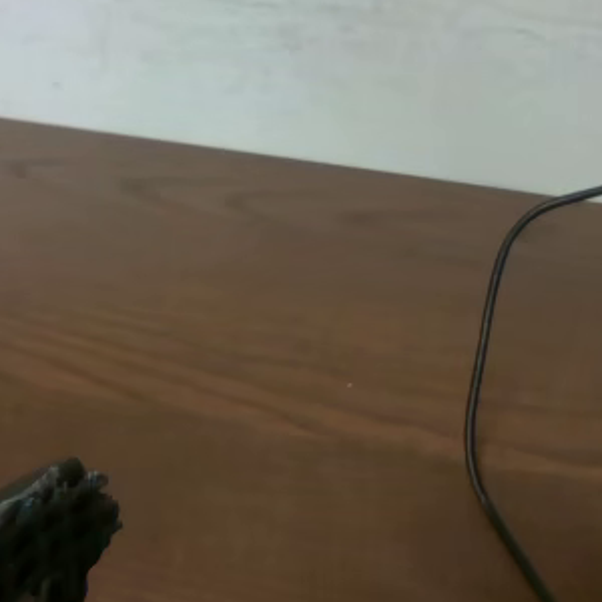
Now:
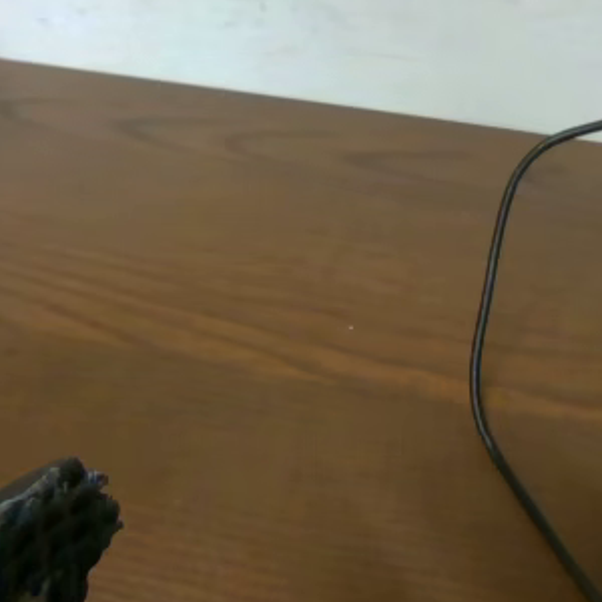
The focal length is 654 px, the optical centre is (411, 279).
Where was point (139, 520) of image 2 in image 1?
[140, 577]
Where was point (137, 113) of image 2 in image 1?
[144, 173]
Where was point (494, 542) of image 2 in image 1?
[489, 600]
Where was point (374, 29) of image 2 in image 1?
[373, 94]
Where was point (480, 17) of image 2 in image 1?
[474, 83]
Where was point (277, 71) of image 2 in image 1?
[280, 133]
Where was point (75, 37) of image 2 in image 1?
[86, 99]
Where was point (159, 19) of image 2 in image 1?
[167, 83]
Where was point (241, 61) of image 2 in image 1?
[245, 123]
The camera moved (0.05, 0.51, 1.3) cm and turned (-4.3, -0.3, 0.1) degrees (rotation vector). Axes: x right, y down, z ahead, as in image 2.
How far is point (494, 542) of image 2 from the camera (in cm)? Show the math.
Match in image 1: (489, 600)
Lens distortion: small
Corrected for the turn = (489, 600) rotated by (4.3, 0.3, -0.1) degrees = (490, 541)
Shift in x = 490 − 494 = -4 px, too small to triangulate
Depth by eye ≈ 25.1 cm
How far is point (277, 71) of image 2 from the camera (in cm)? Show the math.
Match in image 1: (280, 133)
Lens distortion: small
Corrected for the turn = (280, 133) rotated by (4.3, 0.3, -0.1) degrees = (281, 81)
Shift in y = 81 − 71 = 10 px
Pixels from centre = 81 − 279 = -198 px
Depth = (focal length × move down − pixels from centre × move ahead) / shift = (654 × 0.51 − (-198) × 1.3) / 10 = (333.54 − (-257.4)) / 10 = 590.94 / 10 = 59.1 cm
